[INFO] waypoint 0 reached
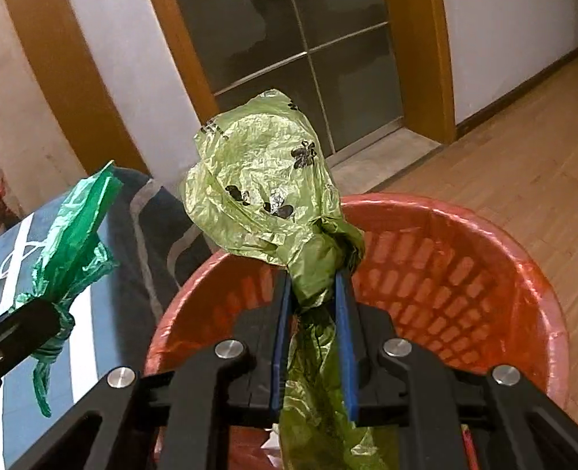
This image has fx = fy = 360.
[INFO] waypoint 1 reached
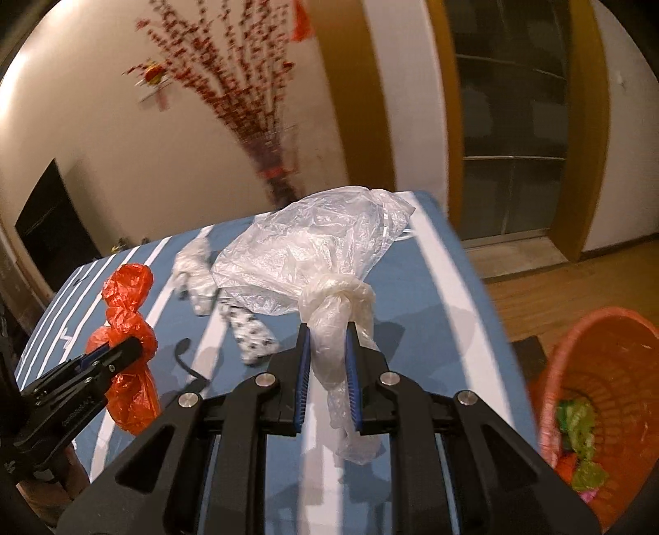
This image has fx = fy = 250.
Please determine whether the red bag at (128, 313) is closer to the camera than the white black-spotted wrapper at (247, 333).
Yes
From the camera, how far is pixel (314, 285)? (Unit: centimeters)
12.7
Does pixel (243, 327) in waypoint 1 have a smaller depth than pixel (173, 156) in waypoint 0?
Yes
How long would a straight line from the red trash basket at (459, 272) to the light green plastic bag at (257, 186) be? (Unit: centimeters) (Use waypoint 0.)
19.7
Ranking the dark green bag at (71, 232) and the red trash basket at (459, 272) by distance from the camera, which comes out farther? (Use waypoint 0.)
red trash basket
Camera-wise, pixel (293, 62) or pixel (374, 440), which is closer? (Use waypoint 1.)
pixel (374, 440)
